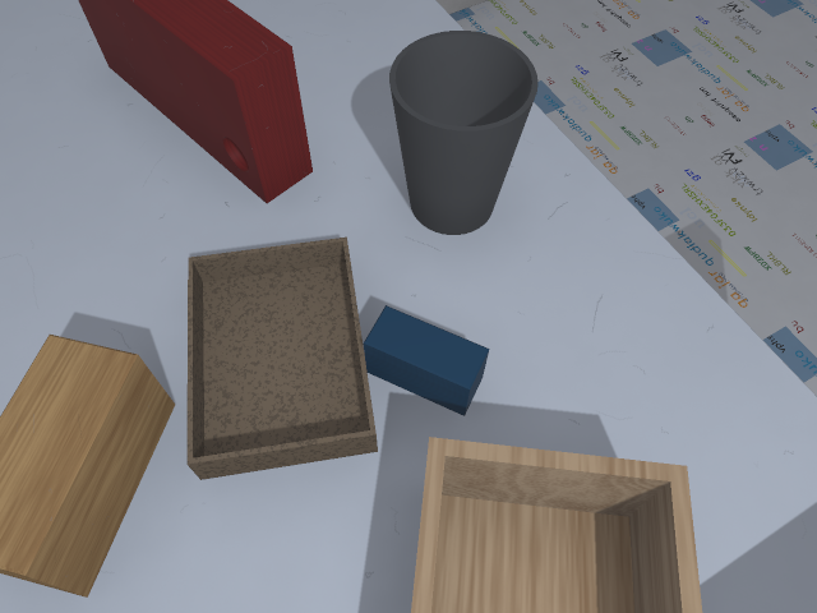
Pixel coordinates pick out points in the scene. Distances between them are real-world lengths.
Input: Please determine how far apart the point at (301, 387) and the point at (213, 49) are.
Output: 0.180 m
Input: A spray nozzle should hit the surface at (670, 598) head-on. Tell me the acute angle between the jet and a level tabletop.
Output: 0 deg
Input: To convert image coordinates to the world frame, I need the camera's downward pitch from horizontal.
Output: 59 deg
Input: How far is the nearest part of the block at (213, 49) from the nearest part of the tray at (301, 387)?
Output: 0.052 m
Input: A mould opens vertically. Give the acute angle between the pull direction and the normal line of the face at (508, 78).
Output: 83 deg
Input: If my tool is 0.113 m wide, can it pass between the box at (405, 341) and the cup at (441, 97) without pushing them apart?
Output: no
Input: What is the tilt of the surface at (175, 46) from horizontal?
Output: 90 deg
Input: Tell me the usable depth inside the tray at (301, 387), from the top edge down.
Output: 0.021 m
